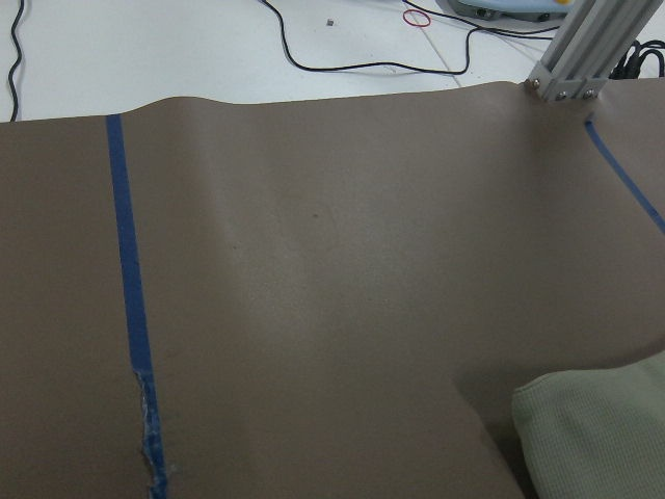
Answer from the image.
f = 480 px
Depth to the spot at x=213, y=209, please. Estimated at 31.9 centimeters.
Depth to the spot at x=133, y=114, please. Estimated at 35.4 centimeters.
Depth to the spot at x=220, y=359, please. Estimated at 26.5 centimeters.
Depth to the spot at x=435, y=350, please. Estimated at 28.9 centimeters.
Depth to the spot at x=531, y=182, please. Estimated at 38.8 centimeters.
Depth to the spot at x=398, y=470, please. Estimated at 24.8 centimeters.
